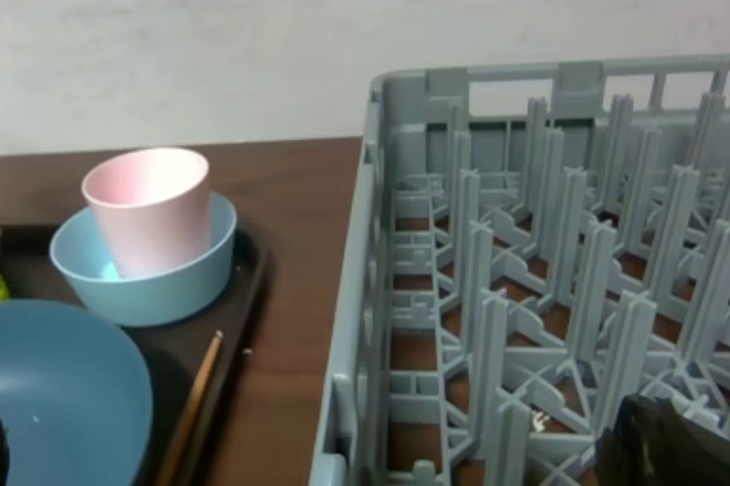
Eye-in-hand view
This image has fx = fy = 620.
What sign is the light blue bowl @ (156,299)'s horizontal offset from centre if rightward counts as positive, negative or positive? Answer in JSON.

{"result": "negative"}

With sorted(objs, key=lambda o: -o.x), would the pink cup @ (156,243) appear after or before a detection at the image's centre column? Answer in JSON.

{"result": "after"}

